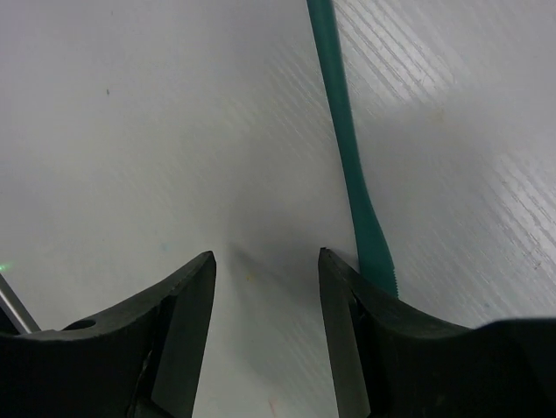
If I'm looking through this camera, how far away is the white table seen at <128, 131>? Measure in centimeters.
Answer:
17.2 cm
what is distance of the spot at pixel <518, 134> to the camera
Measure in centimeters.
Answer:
11.5 cm
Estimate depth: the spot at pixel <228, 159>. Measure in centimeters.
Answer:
15.6 cm
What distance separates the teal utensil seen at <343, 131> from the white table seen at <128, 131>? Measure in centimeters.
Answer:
10.7 cm
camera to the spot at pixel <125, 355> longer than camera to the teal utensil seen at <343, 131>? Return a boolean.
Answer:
false
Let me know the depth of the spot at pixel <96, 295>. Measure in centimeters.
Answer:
20.8 cm
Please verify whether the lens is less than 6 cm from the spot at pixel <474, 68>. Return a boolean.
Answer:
false
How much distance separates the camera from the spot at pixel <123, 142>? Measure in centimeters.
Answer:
17.4 cm
